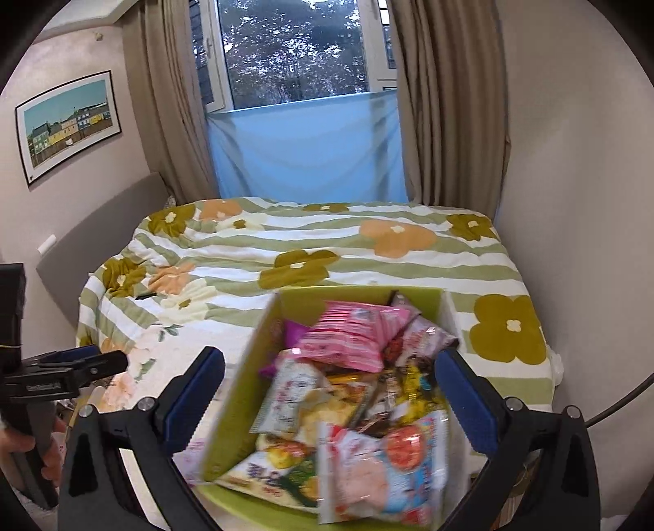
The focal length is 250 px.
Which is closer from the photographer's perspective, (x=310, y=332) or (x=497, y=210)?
(x=310, y=332)

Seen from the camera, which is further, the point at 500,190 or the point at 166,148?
the point at 166,148

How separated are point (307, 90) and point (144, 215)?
1.245 metres

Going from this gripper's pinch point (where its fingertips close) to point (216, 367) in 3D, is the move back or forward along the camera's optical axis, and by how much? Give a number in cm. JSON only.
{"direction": "back", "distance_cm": 2.9}

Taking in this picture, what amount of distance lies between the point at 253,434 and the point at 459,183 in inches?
57.01

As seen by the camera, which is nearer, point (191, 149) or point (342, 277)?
point (342, 277)

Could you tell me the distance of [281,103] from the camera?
1187 mm

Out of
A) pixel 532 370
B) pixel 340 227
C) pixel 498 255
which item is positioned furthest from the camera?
pixel 340 227

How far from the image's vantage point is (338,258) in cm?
89.8

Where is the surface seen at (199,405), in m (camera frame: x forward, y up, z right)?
(0.081, -0.050, -0.052)

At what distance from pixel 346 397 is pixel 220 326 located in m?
0.608

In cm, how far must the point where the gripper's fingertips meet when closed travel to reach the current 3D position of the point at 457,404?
7.0

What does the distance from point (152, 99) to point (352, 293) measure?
175.2 centimetres

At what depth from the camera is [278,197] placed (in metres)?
1.587

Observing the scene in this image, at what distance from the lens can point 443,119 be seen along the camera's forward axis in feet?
3.117

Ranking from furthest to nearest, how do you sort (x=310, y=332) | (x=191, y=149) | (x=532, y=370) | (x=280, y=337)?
(x=191, y=149) → (x=532, y=370) → (x=280, y=337) → (x=310, y=332)

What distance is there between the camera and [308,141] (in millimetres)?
1322

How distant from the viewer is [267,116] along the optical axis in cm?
124.6

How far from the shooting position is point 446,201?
4.117ft

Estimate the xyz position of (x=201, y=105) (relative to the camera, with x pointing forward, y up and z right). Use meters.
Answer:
(1.132, 1.085, -0.792)

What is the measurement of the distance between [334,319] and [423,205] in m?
1.175

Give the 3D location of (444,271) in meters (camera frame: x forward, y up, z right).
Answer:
(0.790, 0.031, 0.393)

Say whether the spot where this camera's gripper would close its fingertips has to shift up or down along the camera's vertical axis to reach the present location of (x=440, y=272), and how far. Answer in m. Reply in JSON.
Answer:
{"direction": "up", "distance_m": 0.063}

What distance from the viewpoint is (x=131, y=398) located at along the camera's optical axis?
1.156ft

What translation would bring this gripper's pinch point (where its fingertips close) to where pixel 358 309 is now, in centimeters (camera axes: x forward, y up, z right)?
(17.4, 0.1, 3.5)

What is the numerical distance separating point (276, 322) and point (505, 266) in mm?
807

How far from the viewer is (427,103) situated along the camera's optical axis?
887 mm
